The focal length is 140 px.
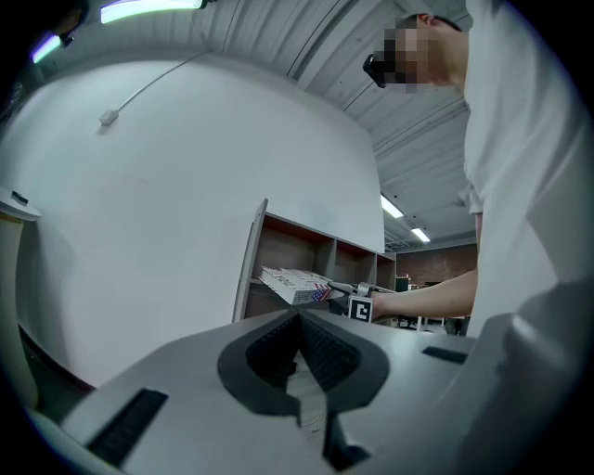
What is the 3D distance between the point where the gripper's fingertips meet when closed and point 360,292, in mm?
264

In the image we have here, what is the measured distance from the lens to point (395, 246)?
4.191m

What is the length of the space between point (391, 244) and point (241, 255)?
4991 millimetres

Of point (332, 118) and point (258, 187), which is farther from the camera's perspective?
point (332, 118)

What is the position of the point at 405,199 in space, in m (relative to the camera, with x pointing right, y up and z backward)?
(2.333, 0.821, -2.522)

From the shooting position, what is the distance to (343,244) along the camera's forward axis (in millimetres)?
630

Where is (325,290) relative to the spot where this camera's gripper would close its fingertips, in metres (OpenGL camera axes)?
(0.073, -0.098, -0.270)

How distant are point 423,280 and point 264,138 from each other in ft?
17.625

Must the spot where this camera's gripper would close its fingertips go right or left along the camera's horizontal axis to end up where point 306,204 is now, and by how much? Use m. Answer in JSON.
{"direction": "right", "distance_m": 0.045}

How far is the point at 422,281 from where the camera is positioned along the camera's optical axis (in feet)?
11.288

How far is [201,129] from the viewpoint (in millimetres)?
526

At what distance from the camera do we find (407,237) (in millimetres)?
3907

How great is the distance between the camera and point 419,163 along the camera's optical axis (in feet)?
5.453

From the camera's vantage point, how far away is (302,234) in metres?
0.578

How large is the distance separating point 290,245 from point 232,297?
0.317 meters

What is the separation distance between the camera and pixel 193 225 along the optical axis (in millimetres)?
460

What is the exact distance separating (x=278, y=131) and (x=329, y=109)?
92.8cm

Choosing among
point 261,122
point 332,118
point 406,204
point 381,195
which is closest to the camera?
point 261,122

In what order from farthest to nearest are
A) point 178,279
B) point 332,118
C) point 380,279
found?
point 332,118 > point 380,279 > point 178,279

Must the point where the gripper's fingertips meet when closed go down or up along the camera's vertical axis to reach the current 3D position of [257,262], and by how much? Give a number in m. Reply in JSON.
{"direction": "down", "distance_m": 0.042}

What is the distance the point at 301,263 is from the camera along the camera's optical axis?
627 millimetres

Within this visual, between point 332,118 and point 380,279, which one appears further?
point 332,118

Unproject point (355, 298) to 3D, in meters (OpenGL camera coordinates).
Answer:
(0.127, -0.130, -0.274)

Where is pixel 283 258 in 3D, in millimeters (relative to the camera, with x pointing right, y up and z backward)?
(-56, -88, -591)

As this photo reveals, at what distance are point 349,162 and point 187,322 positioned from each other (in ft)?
4.579

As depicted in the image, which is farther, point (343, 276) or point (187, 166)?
point (343, 276)

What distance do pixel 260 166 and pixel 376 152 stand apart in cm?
203.2
